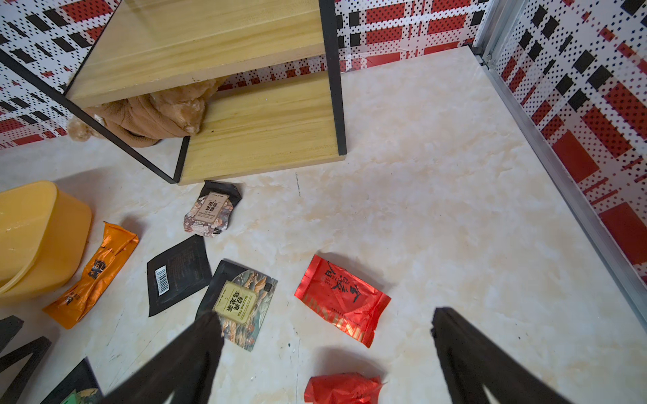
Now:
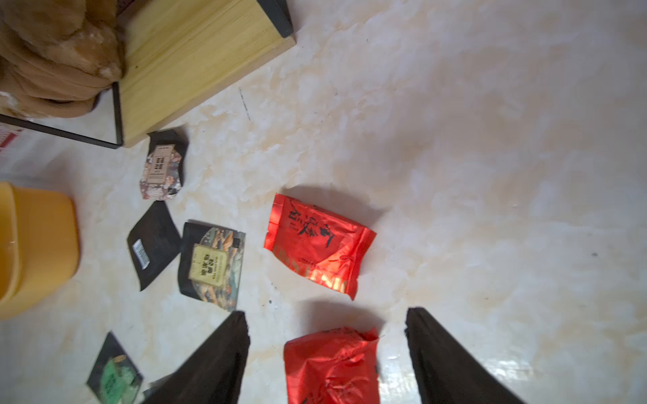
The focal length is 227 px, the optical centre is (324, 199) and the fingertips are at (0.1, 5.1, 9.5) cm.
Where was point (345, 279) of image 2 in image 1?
[363, 330]
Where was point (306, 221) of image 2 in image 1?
[340, 280]
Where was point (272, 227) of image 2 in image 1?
[305, 280]
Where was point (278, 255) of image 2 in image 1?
[308, 303]
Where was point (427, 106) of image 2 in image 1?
[426, 224]
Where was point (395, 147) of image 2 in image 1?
[404, 243]
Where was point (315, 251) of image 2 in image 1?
[343, 304]
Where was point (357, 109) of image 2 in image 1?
[381, 212]
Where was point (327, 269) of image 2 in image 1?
[351, 319]
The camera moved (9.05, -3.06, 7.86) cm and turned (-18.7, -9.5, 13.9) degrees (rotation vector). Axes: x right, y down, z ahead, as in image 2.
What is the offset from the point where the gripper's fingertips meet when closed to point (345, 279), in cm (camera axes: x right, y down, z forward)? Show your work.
In image 1: (363, 330)
Lens distortion: small
With the camera's turn undone = (363, 330) rotated by (18.7, 9.5, -13.9) degrees = (417, 233)
Parallax in x = 417 - 345 = 72 px
Pixels from centre = 417 - 324 = 93 px
Depth = (focal length * move right - pixels from centre * move ahead) / parallax = (227 * 9.05 - 93 * 7.86) / 72 = (2054.35 - 730.98) / 72 = 1323.37 / 72 = 18.4 cm
Right of the camera ~ 1.8 cm
Down from the camera ~ 6.0 cm
Offset = (right, down, depth) - fingertips = (1.8, 6.0, 18.4) - (0.1, 5.1, 9.5) = (1.7, 0.9, 8.9) cm
Between the fingers? no
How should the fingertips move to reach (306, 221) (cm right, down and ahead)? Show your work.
In image 1: (340, 280)
Lens distortion: small
With the camera's turn undone = (340, 280) rotated by (18.7, 9.5, -13.9) degrees = (386, 194)
Parallax in x = 386 - 306 = 80 px
Pixels from centre = 386 - 324 = 62 px
Depth = (focal length * move right - pixels from centre * move ahead) / parallax = (227 * 9.05 - 62 * 7.86) / 80 = (2054.35 - 487.32) / 80 = 1567.03 / 80 = 19.6 cm
Right of the camera = (x - centre x) * depth / focal length = (306 - 324) * 19.6 / 227 = -1.6 cm
Down from the camera = (y - centre y) * depth / focal length = (221 - 199) * 19.6 / 227 = 1.9 cm
Offset = (right, down, depth) - fingertips = (-1.6, 1.9, 19.6) - (0.1, 5.1, 9.5) = (-1.7, -3.2, 10.1) cm
Between the fingers? no
